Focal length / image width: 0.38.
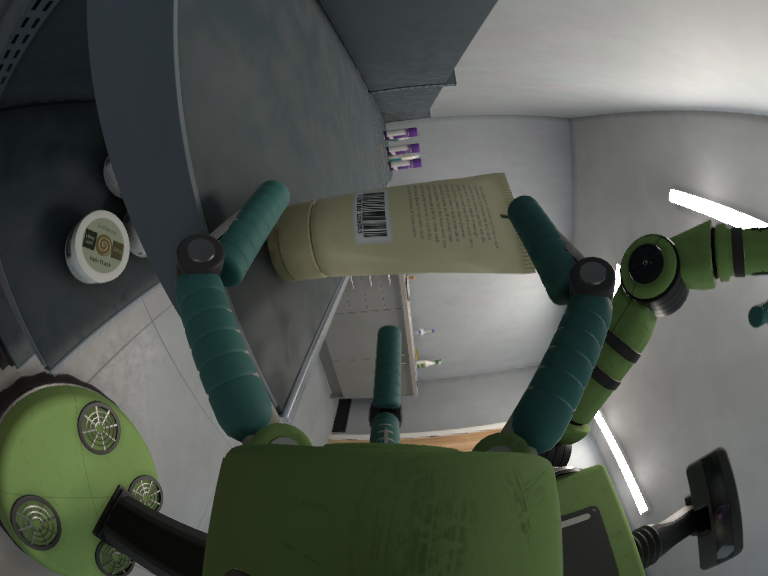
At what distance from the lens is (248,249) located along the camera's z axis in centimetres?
7.9

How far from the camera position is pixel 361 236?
0.455 ft

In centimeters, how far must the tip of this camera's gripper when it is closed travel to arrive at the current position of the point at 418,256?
1.6

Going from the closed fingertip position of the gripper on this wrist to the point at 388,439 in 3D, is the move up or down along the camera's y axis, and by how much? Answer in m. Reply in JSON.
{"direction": "down", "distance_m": 0.079}

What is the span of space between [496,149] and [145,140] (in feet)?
8.50

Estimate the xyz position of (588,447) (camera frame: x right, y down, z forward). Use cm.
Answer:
(190.0, 148.2, 195.7)

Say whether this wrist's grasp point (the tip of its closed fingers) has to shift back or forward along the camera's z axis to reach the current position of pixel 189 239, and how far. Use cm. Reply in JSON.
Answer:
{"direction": "back", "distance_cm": 6.4}

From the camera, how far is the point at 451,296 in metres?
2.79

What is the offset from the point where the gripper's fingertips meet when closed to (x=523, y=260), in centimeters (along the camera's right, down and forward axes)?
(6.7, 0.1, 1.0)

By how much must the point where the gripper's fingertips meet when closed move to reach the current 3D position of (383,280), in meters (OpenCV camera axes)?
(-0.009, -0.042, 2.115)

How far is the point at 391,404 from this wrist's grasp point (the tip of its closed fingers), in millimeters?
72

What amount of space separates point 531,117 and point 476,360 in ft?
8.41

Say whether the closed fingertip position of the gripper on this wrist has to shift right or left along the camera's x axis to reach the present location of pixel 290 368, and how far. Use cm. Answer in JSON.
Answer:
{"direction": "left", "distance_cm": 5.8}

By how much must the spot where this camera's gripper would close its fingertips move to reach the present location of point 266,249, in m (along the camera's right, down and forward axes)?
(-0.067, -0.004, 0.014)

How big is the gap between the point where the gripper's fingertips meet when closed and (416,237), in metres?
0.02

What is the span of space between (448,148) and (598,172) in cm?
128.4

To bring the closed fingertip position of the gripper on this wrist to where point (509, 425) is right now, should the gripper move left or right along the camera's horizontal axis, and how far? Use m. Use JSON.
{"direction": "right", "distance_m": 0.023}

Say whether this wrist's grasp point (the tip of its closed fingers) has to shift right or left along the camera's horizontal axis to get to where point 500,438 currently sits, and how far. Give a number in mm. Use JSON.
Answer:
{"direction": "right", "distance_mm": 19}

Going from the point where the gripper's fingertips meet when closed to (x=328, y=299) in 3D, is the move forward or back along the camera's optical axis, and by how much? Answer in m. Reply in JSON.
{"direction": "forward", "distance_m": 0.114}

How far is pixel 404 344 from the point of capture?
249.6cm
